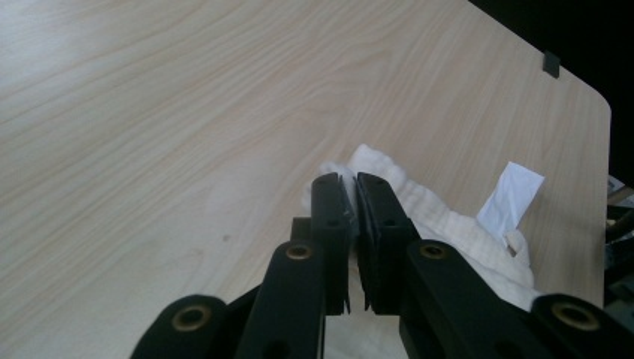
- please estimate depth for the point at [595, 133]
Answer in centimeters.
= 34.2
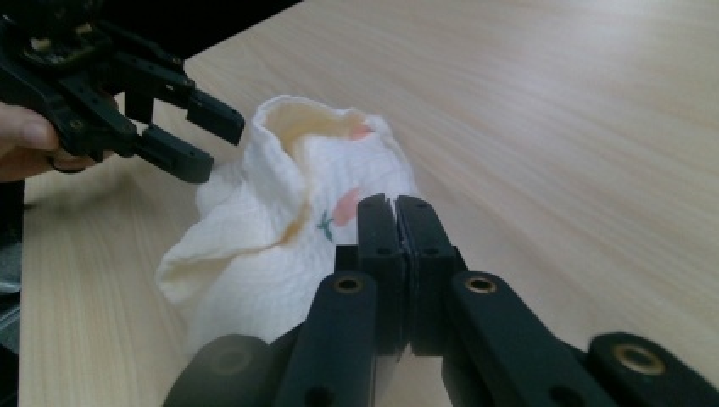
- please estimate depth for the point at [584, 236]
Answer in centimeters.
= 18.9
